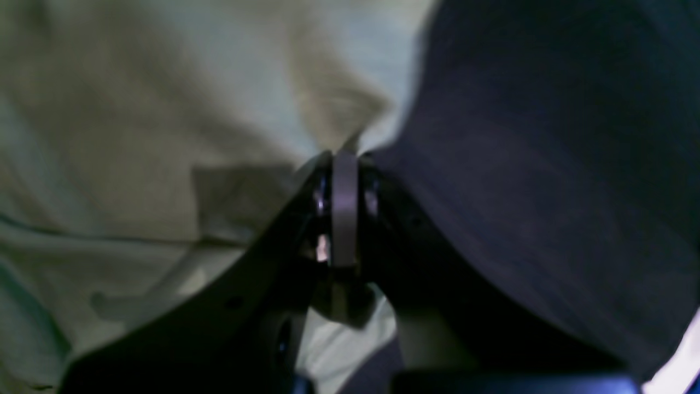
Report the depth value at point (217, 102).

14.0 centimeters

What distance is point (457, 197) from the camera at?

19.1 centimeters

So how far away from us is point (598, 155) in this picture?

20.6 centimeters

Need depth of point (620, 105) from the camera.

20.2 centimeters

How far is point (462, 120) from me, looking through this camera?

18.0 centimeters

